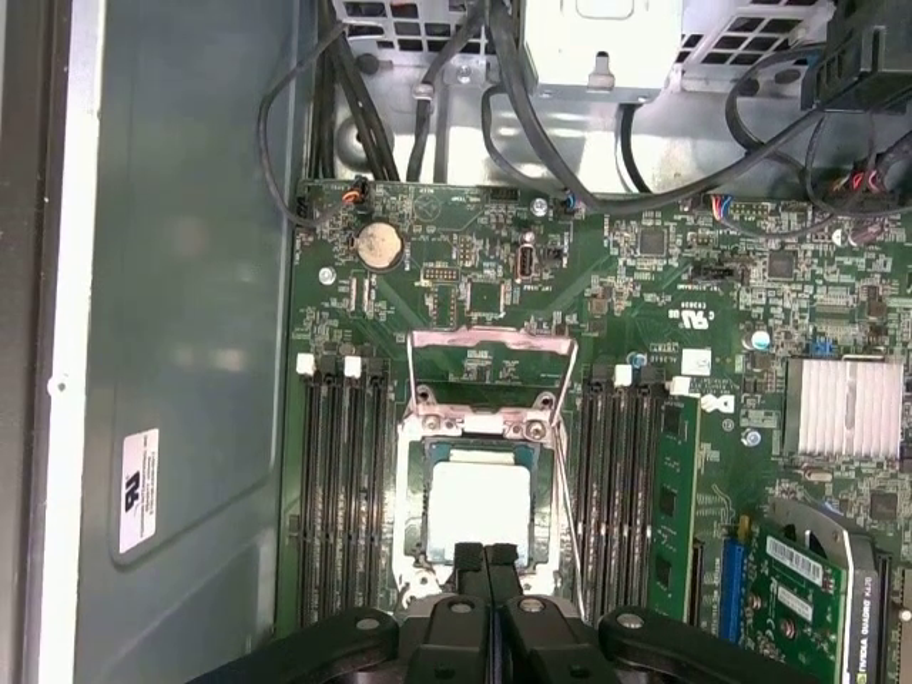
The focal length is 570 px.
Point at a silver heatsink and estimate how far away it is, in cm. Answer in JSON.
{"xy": [844, 405], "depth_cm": 24.2}
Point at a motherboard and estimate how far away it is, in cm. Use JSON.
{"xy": [653, 399], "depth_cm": 24.9}
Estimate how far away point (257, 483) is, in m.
0.234
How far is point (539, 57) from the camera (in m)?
0.174
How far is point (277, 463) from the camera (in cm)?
25.4
